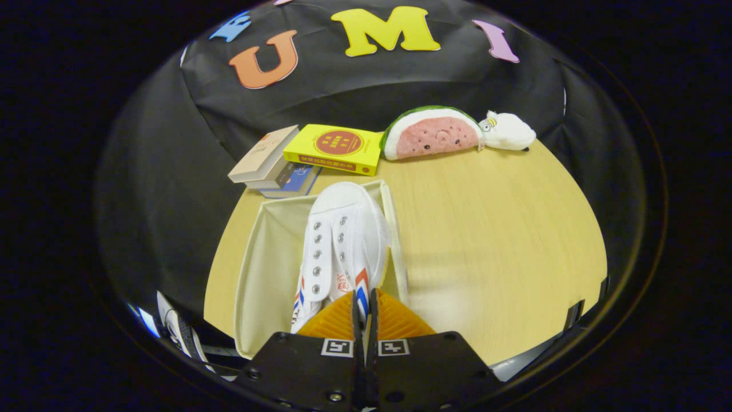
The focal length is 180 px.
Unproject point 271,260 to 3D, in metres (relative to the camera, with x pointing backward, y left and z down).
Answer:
(-0.243, 0.153, 0.088)

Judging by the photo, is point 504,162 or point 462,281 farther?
point 504,162

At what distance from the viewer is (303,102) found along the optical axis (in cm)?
54.0

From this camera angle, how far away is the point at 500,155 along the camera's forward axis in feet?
1.321

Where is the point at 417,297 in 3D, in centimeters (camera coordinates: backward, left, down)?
(-25.2, -7.2, 15.7)

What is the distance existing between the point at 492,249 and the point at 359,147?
1.340ft

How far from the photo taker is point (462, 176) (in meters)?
0.387

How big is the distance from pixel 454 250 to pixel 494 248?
0.078 meters

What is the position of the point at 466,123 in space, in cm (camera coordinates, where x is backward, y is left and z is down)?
(-36.3, -23.7, -24.4)

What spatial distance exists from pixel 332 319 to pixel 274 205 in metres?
0.218

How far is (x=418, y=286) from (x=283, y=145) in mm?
541

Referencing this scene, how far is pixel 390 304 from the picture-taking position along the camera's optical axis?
111 millimetres

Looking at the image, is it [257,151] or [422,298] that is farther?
[257,151]

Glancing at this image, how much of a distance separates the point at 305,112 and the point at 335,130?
23.8cm

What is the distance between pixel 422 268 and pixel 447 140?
335mm

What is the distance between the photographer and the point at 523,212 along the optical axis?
28.8 cm

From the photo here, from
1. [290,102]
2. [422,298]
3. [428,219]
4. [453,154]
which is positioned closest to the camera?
[422,298]

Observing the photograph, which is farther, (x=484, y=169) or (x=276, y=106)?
(x=276, y=106)

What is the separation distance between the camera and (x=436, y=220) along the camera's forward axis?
33.4cm

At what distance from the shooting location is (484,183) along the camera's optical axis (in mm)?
358

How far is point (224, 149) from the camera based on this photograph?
647 millimetres

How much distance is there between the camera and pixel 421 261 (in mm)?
291

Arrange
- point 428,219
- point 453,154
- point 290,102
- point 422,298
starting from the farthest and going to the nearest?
point 290,102
point 453,154
point 428,219
point 422,298
